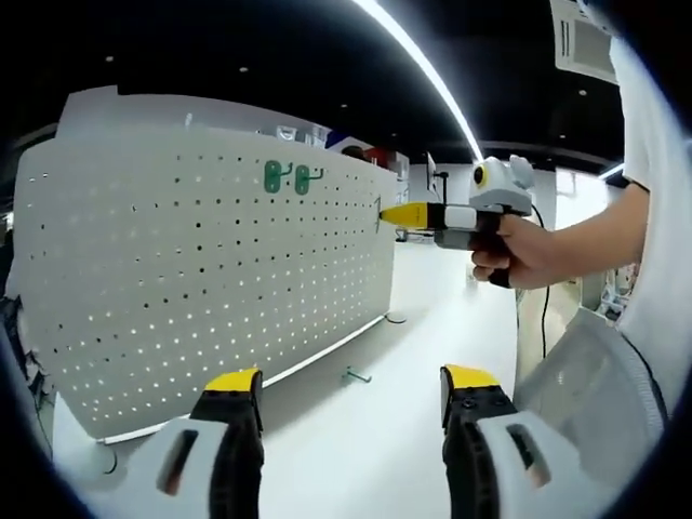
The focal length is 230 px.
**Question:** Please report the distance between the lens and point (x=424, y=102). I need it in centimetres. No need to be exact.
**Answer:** 273 cm.

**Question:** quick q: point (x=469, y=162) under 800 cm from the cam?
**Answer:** Yes.

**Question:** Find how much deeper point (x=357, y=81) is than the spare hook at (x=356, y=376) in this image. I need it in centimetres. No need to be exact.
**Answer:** 190 cm.

